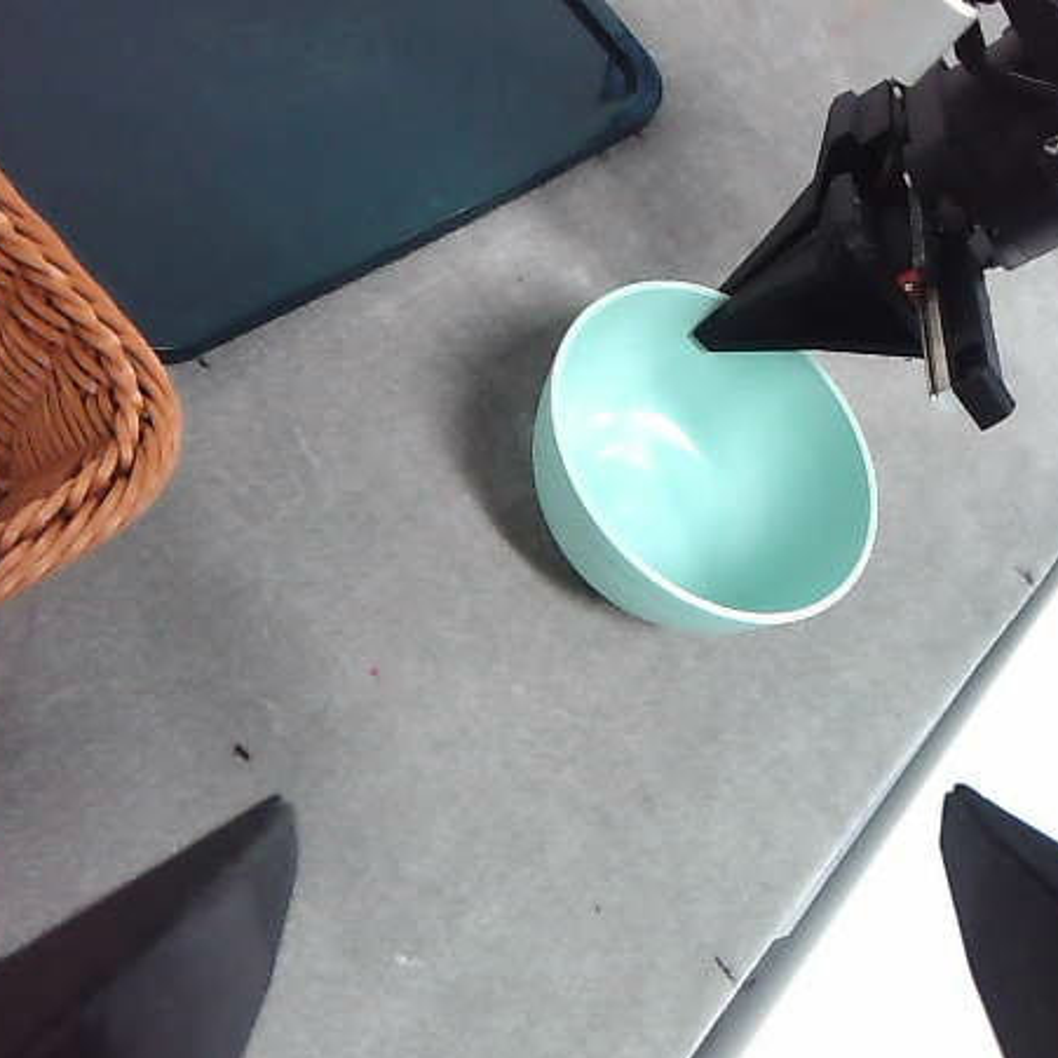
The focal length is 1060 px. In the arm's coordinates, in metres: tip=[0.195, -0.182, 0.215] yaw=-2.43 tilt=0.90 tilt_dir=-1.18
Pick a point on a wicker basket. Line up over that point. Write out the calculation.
Wicker basket: at (19, 421)
Spot straight below the gripper: (364, 993)
Gap right in the picture ~ -0.108 m
Gap up in the picture ~ 0.130 m
Picture right, in the arm's axes = (cos(yaw), sin(yaw)) = (cos(-2.43), sin(-2.43)) = (-0.757, -0.653)
Picture up, in the arm's axes = (-sin(yaw), cos(yaw)) = (0.653, -0.757)
Move = gap right * picture right + gap up * picture up = -0.108 * (-0.757, -0.653) + 0.130 * (0.653, -0.757) = (0.167, -0.028) m
Target = tip + move = (0.195, -0.182) + (0.167, -0.028) = (0.362, -0.210) m
Length of the move = sqrt(0.167**2 + (-0.028)**2) = 0.169 m
Lined up to begin with (within 0.02 m)? 0.169 >= 0.02, so no
